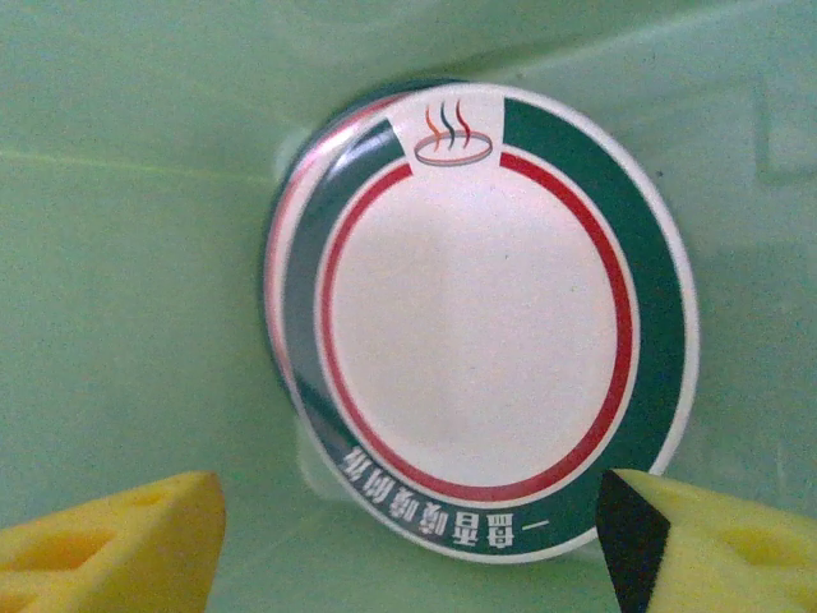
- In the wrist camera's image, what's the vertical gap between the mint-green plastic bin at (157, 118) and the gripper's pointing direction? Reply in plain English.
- The gripper-frame vertical offset from the gripper line to the mint-green plastic bin at (157, 118) comes out to 5.3 centimeters up.
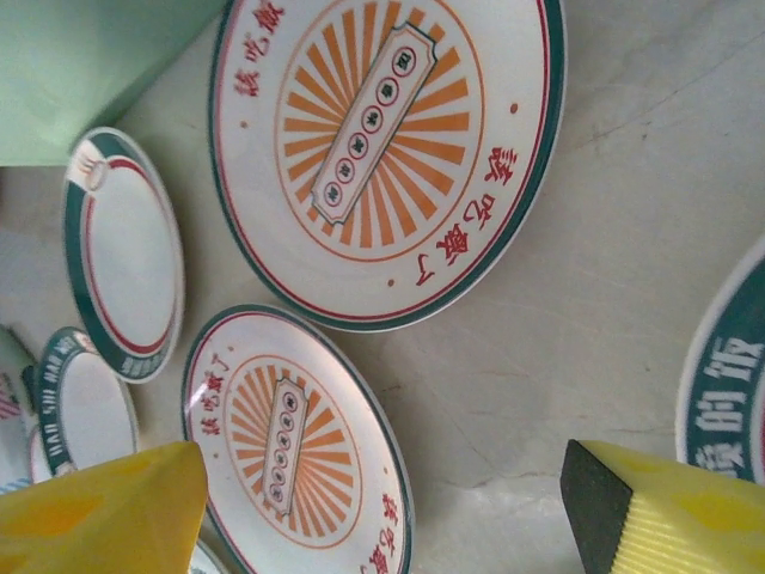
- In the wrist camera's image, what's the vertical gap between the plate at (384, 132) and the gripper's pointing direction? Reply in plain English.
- The gripper-frame vertical offset from the gripper line to the plate at (384, 132) comes out to 4.5 centimeters up.
